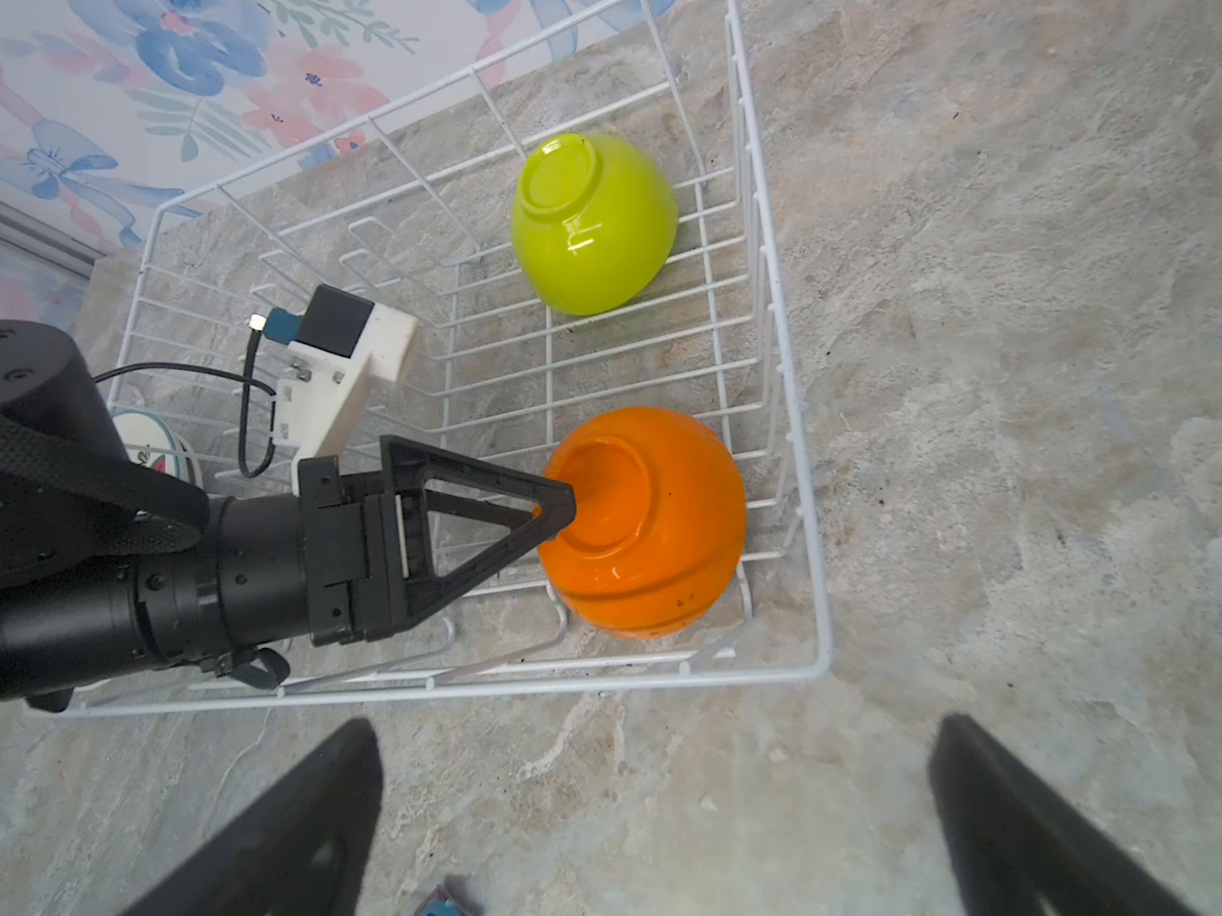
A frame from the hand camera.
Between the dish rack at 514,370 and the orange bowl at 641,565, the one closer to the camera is the orange bowl.
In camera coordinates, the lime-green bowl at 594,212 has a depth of 13.1 inches.
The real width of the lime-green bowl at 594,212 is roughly 3.9 inches.
